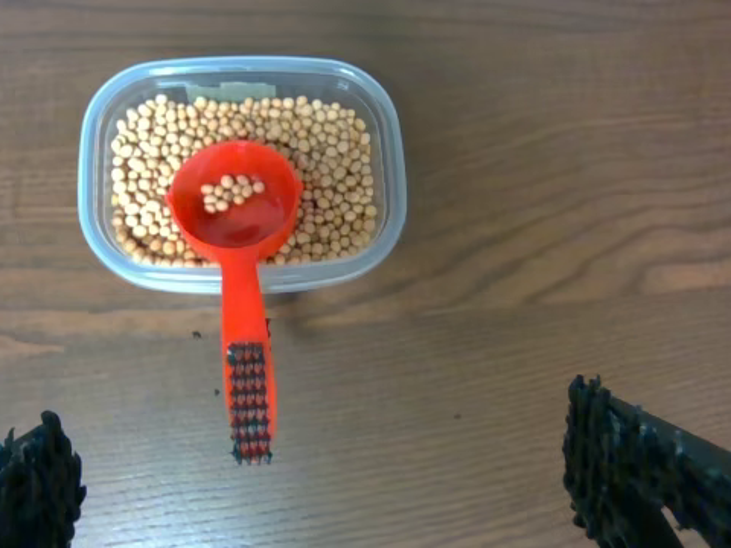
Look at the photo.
how do i move the hand so it points straight at the bowl at (232, 78), left/right and up/down
left 1.5 inches; up 2.2 inches
Please say whether the red scoop at (241, 235) lies to the right of the robot's hand. (Y/N)
N
camera to the bowl at (232, 78) distance pls
~10.1 inches
The red scoop at (241, 235) is how far from the camera?
~10.1 inches
